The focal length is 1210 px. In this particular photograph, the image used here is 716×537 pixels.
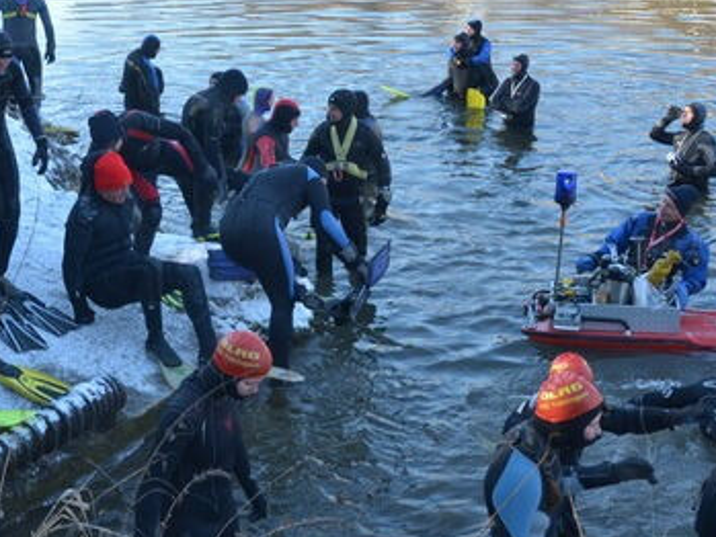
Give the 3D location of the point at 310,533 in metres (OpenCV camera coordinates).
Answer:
(-0.27, 1.49, 6.87)

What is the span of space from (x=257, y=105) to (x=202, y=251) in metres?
2.09

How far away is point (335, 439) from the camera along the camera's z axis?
7.95 metres

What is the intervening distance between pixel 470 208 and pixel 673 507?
5.54 m

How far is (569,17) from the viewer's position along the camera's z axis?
22.9 metres

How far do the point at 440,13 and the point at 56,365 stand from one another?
16.2 m

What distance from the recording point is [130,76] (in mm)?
11691

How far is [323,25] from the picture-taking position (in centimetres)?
2178

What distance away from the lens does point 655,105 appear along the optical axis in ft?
54.4

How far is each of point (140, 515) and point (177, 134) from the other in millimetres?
4569

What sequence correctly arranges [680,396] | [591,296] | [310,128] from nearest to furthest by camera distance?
1. [680,396]
2. [591,296]
3. [310,128]

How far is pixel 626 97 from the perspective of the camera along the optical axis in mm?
17059

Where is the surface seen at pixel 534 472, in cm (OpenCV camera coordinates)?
(70, 82, 499)

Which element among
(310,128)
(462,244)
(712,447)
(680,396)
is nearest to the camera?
(680,396)

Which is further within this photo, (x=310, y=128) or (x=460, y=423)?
(x=310, y=128)

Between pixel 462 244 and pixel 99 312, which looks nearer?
pixel 99 312

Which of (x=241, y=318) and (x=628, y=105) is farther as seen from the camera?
(x=628, y=105)

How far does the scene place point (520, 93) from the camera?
14609 millimetres

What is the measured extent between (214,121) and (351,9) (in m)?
13.1

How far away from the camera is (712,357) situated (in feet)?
30.1

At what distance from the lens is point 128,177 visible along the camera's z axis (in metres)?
8.17

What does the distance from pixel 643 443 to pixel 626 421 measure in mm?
2134

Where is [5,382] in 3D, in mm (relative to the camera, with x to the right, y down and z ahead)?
(-2244, 727, 7554)
